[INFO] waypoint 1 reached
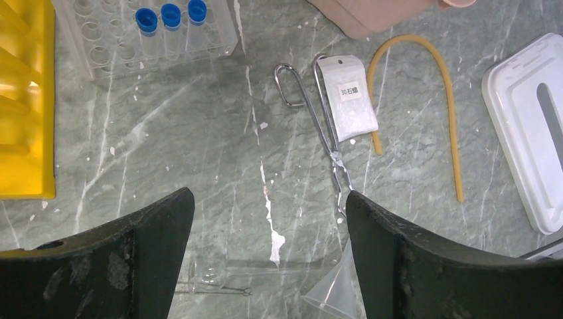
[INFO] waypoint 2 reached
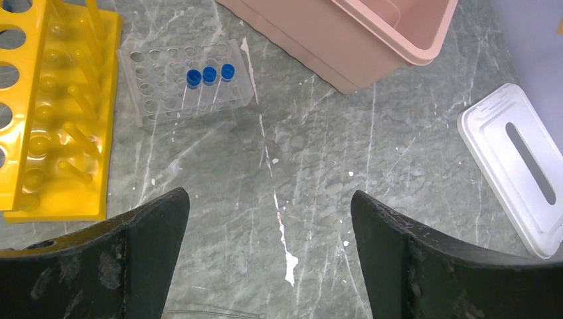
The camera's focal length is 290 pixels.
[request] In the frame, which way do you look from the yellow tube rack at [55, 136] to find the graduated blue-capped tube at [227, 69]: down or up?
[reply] Up.
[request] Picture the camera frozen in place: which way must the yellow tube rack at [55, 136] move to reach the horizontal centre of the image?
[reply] Right.
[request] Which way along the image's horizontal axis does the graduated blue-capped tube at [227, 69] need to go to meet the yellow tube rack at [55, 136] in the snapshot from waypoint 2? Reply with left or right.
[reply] Left.
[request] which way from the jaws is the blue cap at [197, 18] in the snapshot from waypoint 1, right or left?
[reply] Left.
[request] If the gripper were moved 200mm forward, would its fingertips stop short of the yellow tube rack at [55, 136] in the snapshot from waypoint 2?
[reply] No.
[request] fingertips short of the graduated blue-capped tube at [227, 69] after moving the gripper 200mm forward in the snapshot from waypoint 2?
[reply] No.
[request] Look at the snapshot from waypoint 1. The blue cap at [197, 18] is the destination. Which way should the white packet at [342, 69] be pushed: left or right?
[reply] Left.
